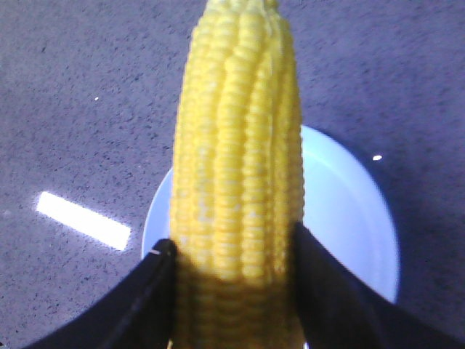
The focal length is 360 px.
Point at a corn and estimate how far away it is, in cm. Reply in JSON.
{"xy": [237, 175], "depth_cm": 10.9}
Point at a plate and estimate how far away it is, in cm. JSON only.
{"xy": [349, 218], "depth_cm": 23.3}
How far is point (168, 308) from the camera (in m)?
0.07
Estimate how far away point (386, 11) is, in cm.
27.1
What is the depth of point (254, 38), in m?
0.12
